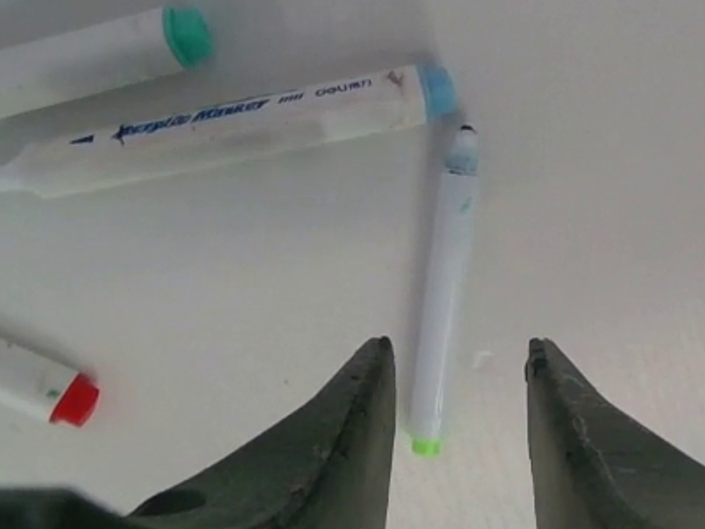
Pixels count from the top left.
Q1. Next, the distance between the spot at (166, 215) and the spot at (424, 118). I need it in centimetres. Number only.
A1. 6.3

Q2. Quick one: depth of the spot at (166, 215) in centimetres? Number only.
A2. 18.1

Q3. Would you say the spot at (436, 36) sits under 10 centimetres away from the camera?
A3. No

